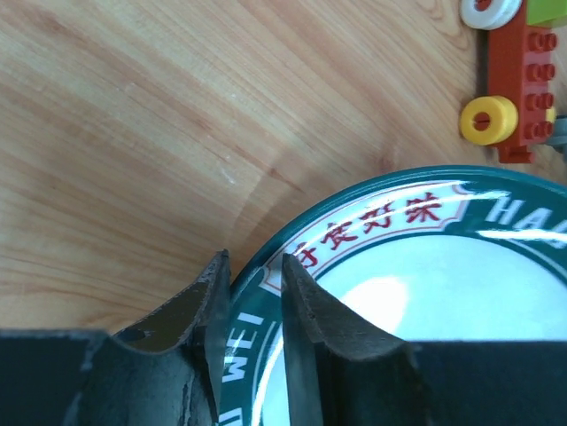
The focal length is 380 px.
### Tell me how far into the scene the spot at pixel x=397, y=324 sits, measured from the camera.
It's about 16.9 cm away.

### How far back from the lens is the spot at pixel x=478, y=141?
The spot at pixel x=478, y=141 sits about 22.9 cm away.

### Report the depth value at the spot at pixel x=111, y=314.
It's 13.0 cm away.

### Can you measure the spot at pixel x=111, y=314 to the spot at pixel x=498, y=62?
Close to 23.9 cm.

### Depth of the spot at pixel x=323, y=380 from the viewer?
Roughly 6.3 cm from the viewpoint.

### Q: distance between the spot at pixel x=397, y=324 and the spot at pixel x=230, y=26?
Just about 14.0 cm.

